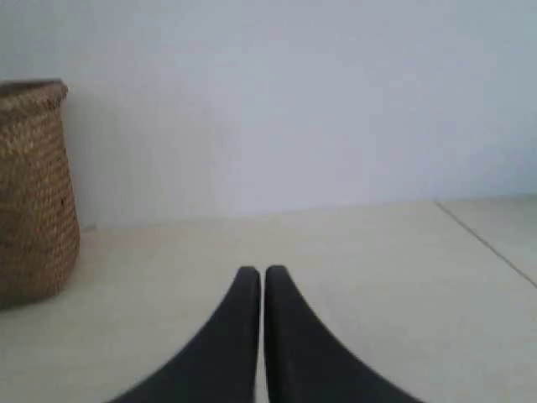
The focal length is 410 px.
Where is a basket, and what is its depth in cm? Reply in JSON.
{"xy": [33, 194], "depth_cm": 47.9}
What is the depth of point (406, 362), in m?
0.399
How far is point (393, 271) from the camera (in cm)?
54.5
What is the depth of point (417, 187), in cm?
71.0
